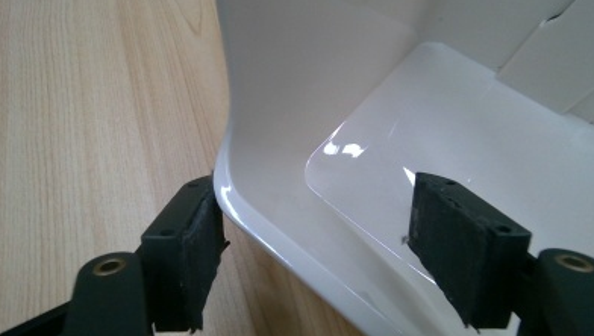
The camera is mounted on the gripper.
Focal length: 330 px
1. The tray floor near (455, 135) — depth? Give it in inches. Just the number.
6.6
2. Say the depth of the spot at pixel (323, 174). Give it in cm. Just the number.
15.4
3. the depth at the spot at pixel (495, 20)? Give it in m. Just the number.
0.163
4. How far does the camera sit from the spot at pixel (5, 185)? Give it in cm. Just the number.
14.5
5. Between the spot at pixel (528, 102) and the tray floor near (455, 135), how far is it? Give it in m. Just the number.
0.047
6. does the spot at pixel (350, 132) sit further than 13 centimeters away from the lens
yes
